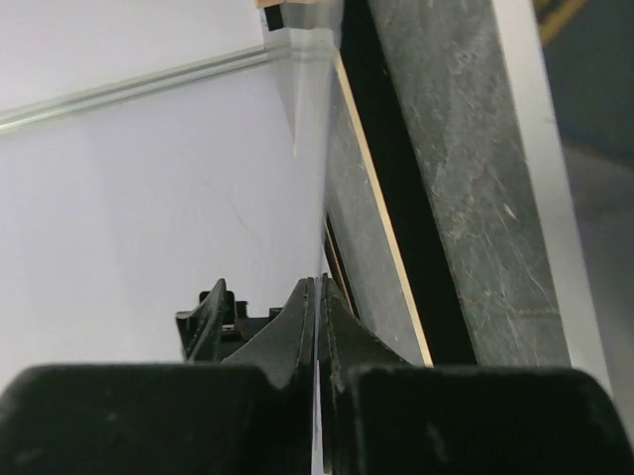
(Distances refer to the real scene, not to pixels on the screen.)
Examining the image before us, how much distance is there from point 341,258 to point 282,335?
0.504 metres

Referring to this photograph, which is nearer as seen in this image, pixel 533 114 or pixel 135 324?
pixel 533 114

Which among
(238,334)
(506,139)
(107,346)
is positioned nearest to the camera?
(506,139)

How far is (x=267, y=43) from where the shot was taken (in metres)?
0.768

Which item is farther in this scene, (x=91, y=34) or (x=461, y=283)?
(x=91, y=34)

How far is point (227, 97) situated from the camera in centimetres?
87.8

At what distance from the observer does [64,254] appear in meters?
0.834

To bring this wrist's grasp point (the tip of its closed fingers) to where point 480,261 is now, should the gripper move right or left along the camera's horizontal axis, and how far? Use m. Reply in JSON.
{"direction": "right", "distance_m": 0.063}

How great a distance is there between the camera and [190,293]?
0.829 metres

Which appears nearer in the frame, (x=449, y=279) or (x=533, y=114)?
(x=533, y=114)

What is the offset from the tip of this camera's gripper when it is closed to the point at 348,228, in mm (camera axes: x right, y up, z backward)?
(34, 27, -314)

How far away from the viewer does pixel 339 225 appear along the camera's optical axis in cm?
52.4

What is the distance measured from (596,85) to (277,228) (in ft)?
2.545

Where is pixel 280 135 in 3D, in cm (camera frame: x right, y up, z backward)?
(-7.3, 20.7, -86.8)

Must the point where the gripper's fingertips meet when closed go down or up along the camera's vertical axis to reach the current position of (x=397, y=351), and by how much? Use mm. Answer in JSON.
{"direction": "down", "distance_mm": 88}

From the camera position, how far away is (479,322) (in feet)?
0.595

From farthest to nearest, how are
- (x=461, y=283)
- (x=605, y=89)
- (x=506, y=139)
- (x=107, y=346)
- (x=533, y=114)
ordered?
(x=107, y=346) → (x=461, y=283) → (x=506, y=139) → (x=533, y=114) → (x=605, y=89)

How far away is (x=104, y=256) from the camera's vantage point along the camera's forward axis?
0.836 meters

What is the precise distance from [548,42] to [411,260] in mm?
123

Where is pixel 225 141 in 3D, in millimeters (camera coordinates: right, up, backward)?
(-185, 195, -866)

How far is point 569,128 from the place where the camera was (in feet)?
0.297

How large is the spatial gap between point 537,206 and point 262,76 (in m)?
0.849

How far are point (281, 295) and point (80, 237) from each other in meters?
0.410

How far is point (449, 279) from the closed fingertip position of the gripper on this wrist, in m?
0.079

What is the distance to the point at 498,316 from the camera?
16.2cm

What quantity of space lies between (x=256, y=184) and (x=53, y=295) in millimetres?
444

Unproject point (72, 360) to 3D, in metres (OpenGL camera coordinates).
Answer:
(-0.464, -0.234, -0.812)
